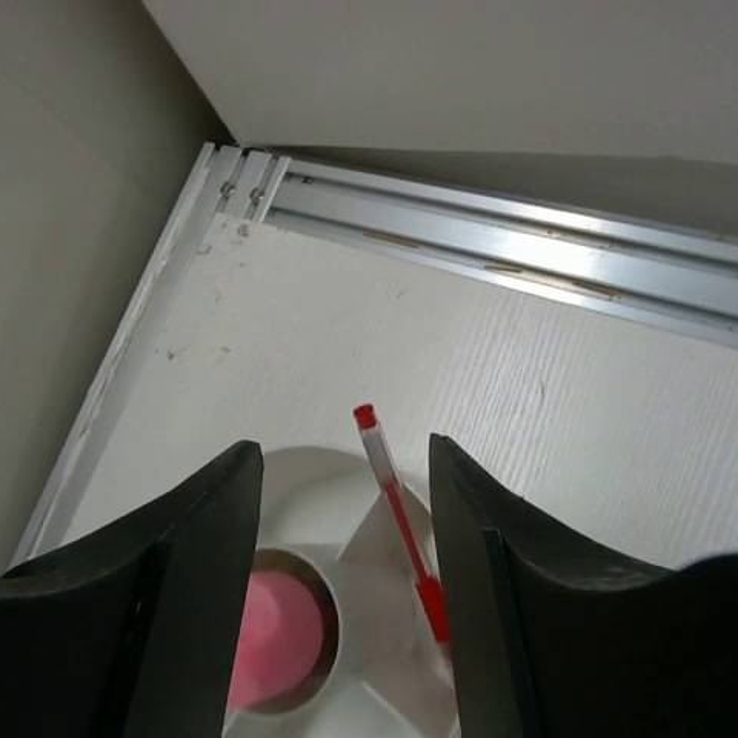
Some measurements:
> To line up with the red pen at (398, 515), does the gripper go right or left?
Right
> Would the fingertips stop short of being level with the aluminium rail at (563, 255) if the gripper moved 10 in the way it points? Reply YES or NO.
NO
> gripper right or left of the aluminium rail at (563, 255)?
Left
